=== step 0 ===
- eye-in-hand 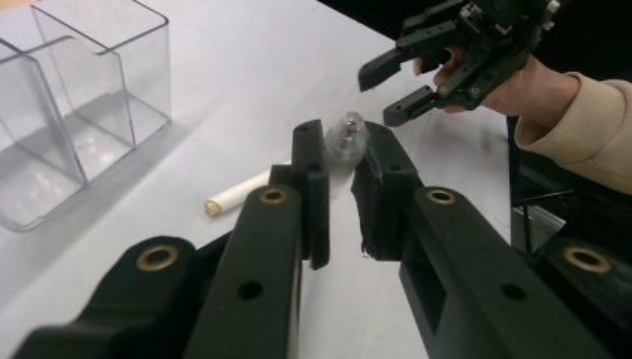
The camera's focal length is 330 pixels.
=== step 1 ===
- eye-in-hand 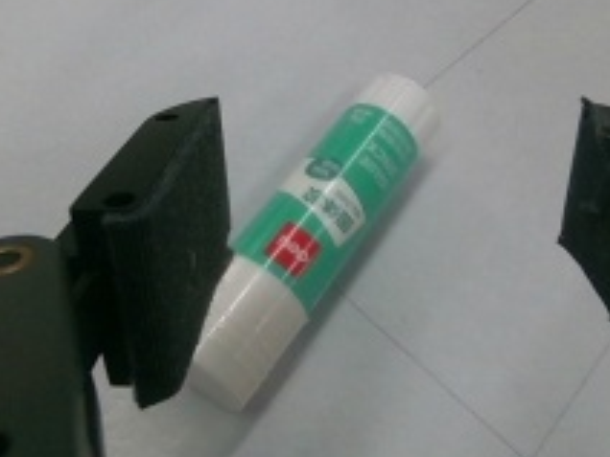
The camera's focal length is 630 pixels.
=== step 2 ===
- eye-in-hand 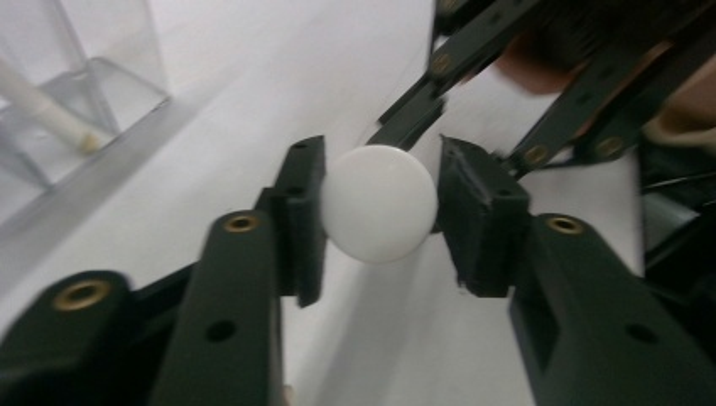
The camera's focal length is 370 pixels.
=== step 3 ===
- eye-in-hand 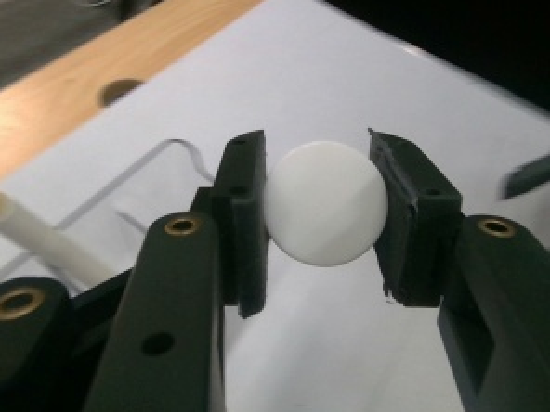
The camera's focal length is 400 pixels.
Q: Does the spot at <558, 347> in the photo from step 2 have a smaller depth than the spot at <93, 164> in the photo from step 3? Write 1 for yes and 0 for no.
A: 1
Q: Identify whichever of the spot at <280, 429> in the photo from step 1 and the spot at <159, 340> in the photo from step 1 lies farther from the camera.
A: the spot at <280, 429> in the photo from step 1
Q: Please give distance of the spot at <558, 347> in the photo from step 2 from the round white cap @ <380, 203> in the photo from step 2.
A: 5.0 centimetres
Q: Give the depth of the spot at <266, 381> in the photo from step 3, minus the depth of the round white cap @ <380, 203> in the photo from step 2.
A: 15.1 centimetres
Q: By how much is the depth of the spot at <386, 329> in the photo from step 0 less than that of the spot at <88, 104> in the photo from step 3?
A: 15.8 centimetres
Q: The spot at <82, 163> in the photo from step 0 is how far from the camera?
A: 19.9 centimetres
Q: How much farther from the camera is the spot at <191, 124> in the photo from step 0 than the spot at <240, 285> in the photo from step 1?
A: 13.1 centimetres
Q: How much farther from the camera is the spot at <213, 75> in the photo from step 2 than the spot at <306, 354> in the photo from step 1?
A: 8.4 centimetres
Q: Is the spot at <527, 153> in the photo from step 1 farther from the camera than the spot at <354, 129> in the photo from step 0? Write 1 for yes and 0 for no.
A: 1
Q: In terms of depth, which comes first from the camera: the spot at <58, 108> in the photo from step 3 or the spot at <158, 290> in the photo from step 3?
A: the spot at <158, 290> in the photo from step 3
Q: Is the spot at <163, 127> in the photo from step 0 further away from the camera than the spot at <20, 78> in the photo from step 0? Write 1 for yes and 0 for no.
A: 1
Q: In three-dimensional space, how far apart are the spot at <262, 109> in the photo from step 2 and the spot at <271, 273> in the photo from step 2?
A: 19.2 centimetres
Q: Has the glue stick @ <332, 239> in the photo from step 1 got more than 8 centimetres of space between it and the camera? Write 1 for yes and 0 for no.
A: 1
